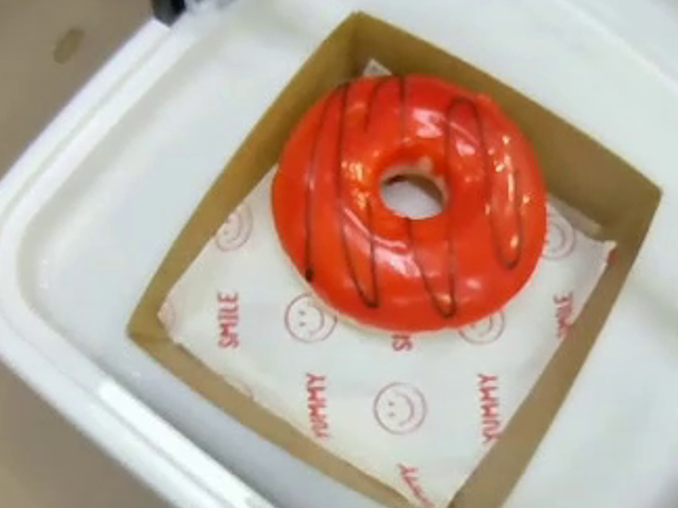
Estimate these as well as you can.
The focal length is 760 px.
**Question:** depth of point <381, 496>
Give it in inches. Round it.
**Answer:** About 9in from the camera.

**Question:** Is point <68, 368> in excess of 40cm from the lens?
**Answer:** no

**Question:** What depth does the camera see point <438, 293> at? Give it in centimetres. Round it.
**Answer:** Depth: 23cm.

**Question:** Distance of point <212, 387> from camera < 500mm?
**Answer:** yes

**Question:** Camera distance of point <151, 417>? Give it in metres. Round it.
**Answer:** The camera is 0.23m from point <151, 417>.

